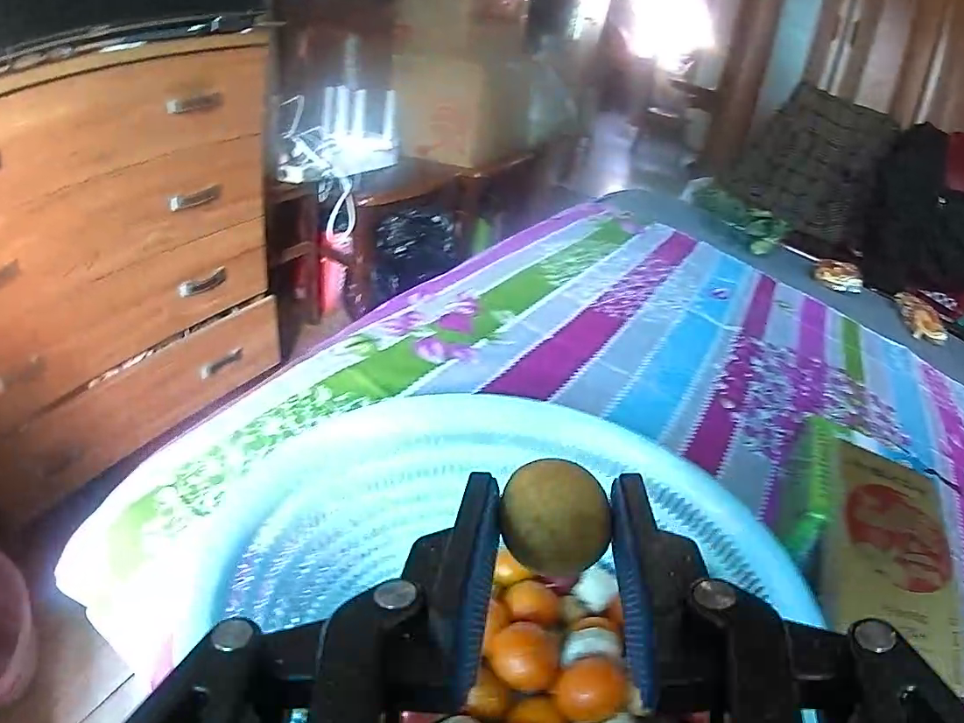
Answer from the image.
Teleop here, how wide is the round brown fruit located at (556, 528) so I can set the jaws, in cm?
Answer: 2.7 cm
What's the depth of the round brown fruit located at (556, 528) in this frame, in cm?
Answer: 10.8 cm
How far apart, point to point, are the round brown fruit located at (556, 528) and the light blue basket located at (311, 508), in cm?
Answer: 22.6 cm
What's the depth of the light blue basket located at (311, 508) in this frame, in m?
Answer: 0.281 m
